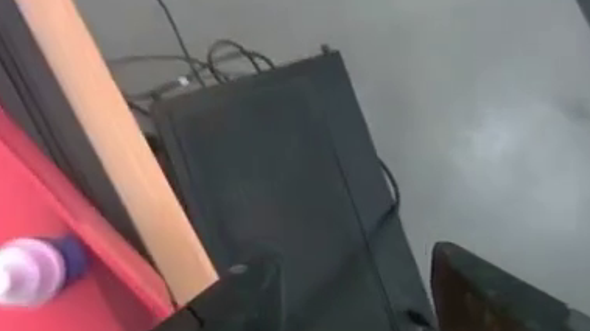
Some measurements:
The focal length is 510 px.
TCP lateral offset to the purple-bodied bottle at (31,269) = 0.098 m left
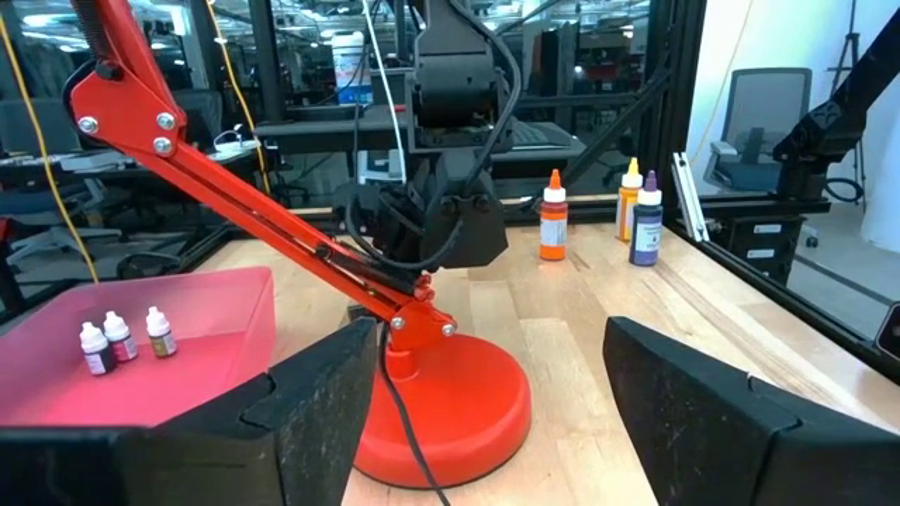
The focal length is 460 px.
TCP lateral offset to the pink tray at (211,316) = 0.260 m left
